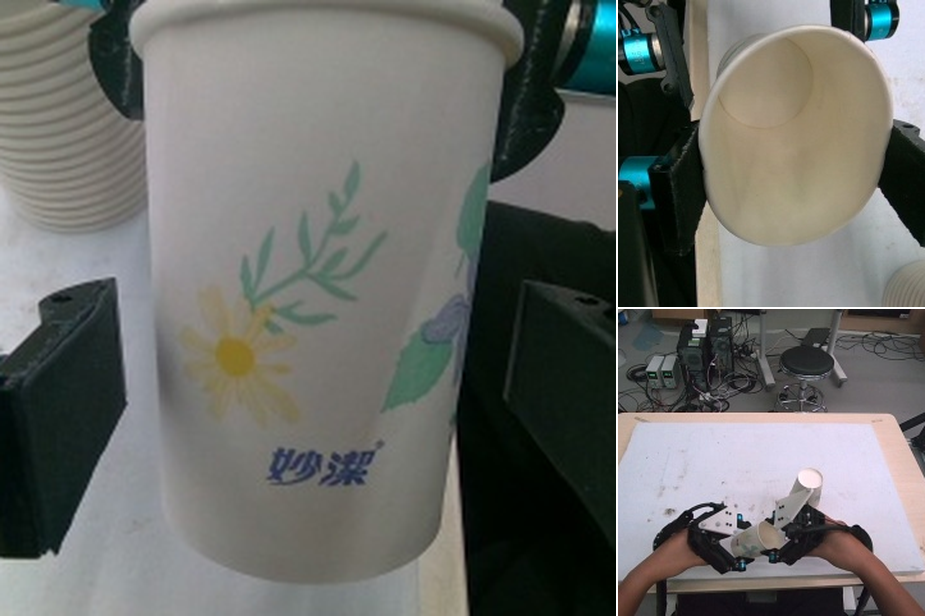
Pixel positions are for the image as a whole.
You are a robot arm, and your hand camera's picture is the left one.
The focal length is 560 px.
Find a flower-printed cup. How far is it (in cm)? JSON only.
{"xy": [314, 296], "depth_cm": 7.3}
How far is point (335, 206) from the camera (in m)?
0.069
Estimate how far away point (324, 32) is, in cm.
6.3
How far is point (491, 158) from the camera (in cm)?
9.5
